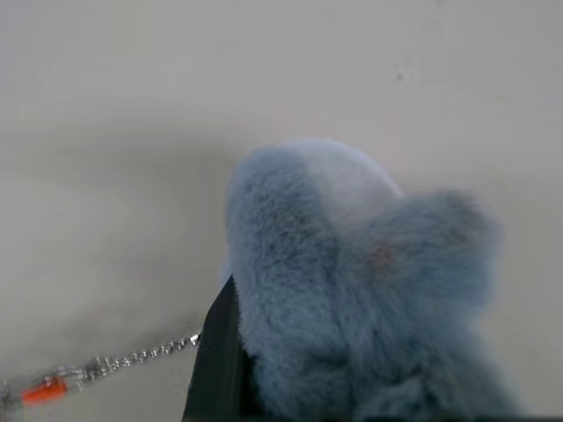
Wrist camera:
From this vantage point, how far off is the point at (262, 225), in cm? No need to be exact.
Looks like 7 centimetres.
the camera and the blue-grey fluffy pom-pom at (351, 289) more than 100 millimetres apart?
no
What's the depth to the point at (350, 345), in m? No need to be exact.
0.06 metres, roughly.
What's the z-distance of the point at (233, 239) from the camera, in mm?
67 millimetres, roughly.
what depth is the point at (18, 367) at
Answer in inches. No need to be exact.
It's 5 inches away.
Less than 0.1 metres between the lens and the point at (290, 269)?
yes
